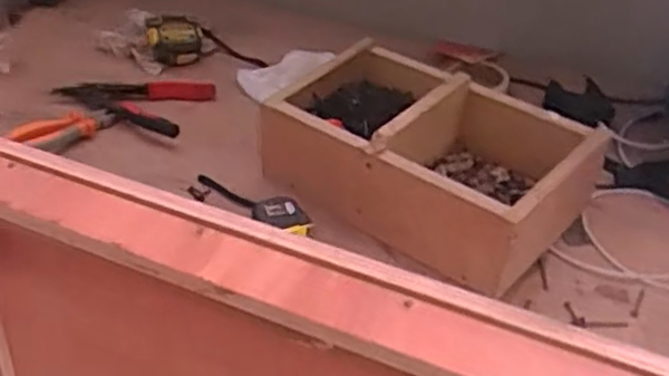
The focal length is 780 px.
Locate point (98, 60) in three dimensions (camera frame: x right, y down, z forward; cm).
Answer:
(-38.3, -20.5, 124.9)

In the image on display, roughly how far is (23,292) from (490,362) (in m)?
0.56

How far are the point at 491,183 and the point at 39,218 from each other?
1.842 ft

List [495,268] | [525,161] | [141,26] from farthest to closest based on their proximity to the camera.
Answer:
[141,26]
[525,161]
[495,268]

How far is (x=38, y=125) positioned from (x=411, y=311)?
668 mm

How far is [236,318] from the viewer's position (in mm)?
734

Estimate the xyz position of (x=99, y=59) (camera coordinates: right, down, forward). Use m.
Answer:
(-0.382, -0.207, 1.250)

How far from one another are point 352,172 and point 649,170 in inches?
15.14

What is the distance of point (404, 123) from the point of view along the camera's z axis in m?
0.93

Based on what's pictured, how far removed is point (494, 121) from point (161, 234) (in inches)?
19.34

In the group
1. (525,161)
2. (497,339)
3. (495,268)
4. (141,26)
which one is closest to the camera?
(497,339)

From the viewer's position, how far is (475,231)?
0.85 m

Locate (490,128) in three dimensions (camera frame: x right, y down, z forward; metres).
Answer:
(0.186, -0.070, 1.014)

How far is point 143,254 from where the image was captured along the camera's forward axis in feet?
2.14

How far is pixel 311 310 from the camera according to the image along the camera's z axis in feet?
2.04

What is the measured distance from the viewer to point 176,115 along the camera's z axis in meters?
1.15

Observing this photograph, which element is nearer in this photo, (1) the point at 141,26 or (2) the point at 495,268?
(2) the point at 495,268

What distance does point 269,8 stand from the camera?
4.642 feet

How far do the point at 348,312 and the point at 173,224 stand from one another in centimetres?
18.4

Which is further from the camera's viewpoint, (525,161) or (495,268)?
(525,161)

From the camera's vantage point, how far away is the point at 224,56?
126.6 centimetres

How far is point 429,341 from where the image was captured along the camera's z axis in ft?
1.97

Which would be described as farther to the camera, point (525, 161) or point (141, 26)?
point (141, 26)
